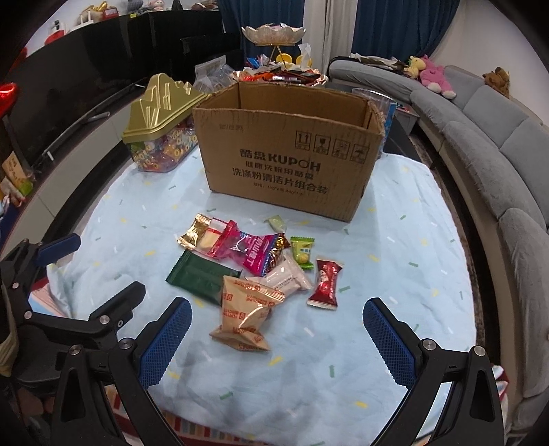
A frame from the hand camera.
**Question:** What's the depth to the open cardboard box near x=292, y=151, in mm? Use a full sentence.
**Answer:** The z-distance from the camera to the open cardboard box near x=292, y=151 is 232 mm.

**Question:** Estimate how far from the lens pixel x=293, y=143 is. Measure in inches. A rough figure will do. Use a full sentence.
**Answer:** Looking through the camera, pixel x=293, y=143 is about 9 in away.

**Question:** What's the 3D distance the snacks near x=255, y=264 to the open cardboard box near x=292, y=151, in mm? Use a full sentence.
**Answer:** The straight-line distance between the snacks near x=255, y=264 and the open cardboard box near x=292, y=151 is 139 mm.

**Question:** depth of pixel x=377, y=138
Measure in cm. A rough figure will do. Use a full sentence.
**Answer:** Pixel x=377, y=138 lies at roughly 19 cm from the camera.

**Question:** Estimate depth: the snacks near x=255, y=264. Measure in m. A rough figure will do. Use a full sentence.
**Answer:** The distance from the camera to the snacks near x=255, y=264 is 0.24 m.

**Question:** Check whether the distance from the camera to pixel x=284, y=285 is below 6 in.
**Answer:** No.

